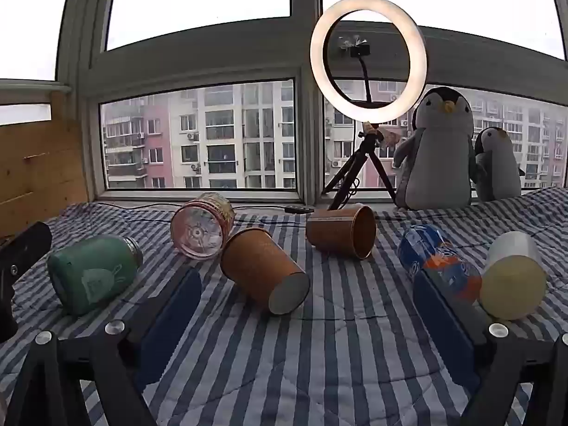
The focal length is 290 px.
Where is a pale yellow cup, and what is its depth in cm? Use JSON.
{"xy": [513, 276], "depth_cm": 21.2}
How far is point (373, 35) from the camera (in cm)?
56.3
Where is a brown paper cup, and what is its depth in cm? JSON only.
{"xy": [263, 269], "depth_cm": 26.8}
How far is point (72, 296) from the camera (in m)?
0.210
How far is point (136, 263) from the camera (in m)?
0.309
